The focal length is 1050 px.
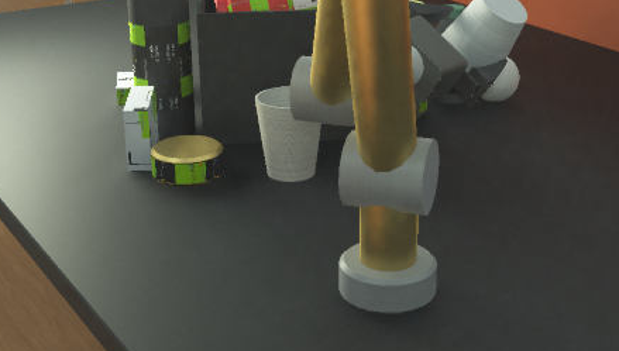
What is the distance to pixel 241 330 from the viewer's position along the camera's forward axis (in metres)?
0.919

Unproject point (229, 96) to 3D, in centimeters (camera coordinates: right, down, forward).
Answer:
(-10.1, -9.9, 131.8)

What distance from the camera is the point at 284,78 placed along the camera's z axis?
131.5 centimetres

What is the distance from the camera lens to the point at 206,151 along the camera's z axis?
1222mm

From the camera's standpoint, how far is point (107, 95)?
153.3 centimetres

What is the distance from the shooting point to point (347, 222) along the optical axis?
1122mm

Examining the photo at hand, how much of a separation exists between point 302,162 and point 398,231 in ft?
1.013

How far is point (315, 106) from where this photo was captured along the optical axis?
107.3 cm

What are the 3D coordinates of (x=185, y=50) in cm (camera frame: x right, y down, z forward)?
(-15.7, -15.9, 133.0)

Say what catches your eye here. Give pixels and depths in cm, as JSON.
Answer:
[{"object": "cup", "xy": [286, 137], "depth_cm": 119.7}, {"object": "can", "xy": [186, 159], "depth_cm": 120.2}, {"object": "bottle", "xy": [161, 26], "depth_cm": 129.9}]

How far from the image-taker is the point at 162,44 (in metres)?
1.308

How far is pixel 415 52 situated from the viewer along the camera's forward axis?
3.821 ft

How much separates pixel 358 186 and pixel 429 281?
112 mm
